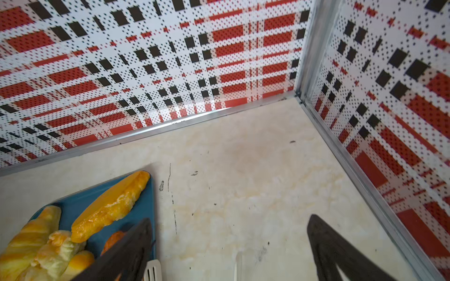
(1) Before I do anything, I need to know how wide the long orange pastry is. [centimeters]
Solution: 5.7 cm
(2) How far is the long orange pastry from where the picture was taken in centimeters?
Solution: 27.2 cm
